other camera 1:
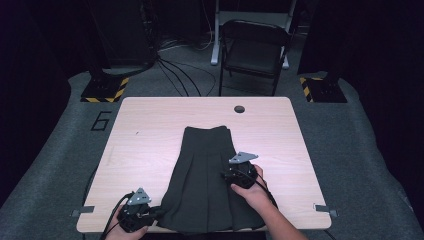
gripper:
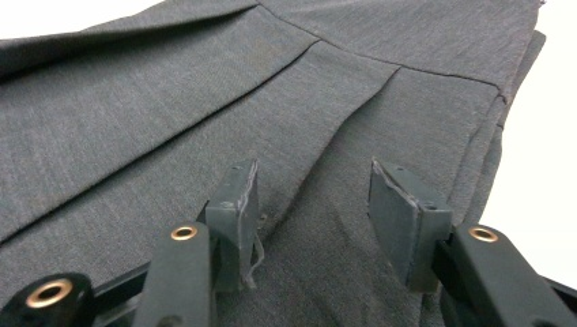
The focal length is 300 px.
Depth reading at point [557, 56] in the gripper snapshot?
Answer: Its depth is about 19.5 cm.
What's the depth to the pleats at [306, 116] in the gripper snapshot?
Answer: I'd say 16.5 cm.
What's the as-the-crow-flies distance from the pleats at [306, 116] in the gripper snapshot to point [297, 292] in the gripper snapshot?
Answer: Best guess: 9.7 cm.
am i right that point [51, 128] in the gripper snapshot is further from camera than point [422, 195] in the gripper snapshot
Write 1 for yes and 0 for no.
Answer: 1
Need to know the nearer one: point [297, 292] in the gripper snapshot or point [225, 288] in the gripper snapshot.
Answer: Point [225, 288] in the gripper snapshot is nearer.
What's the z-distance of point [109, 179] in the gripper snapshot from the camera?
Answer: Close to 13.5 cm.
